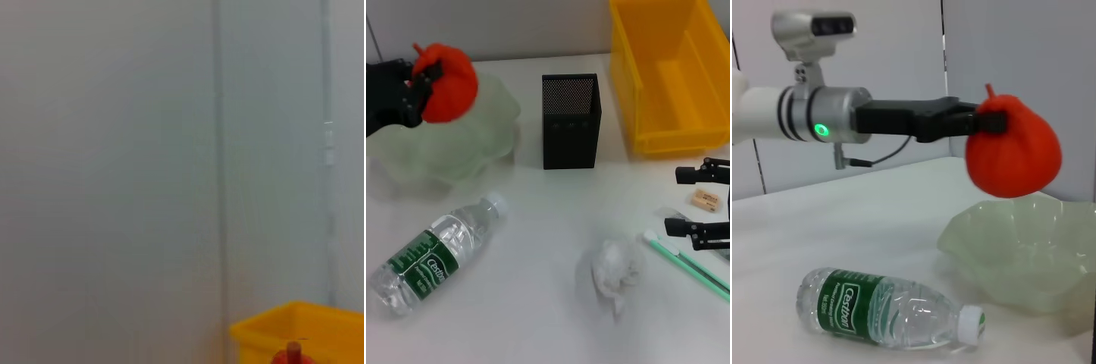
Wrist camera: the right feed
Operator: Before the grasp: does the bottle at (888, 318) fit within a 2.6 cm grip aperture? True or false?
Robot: false
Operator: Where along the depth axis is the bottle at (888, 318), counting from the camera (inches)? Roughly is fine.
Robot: approximately 16 in
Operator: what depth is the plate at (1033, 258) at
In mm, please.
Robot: approximately 562 mm
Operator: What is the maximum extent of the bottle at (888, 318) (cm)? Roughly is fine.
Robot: approximately 18 cm
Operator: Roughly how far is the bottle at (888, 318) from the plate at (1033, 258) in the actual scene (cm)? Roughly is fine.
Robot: approximately 23 cm
